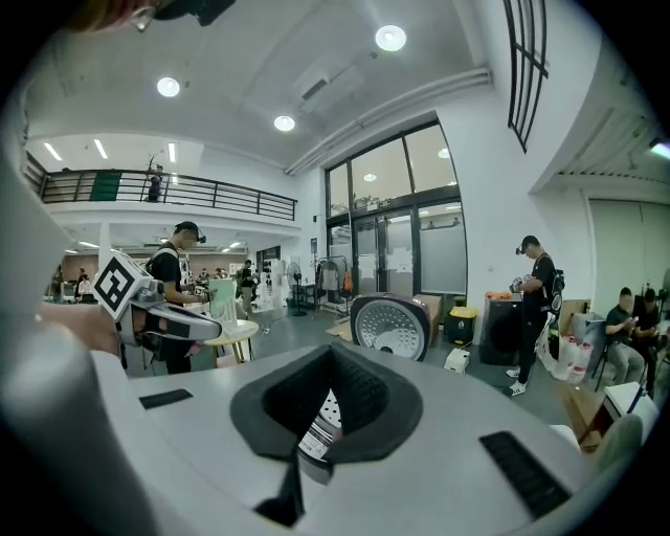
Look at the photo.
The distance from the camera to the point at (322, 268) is 13.2 ft.
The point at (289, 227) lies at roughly 16.0 ft from the camera.
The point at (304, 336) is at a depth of 9.0 ft.
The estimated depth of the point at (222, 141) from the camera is 10.2 ft.
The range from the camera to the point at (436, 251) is 8.9 ft.
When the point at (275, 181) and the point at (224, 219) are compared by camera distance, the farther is the point at (275, 181).
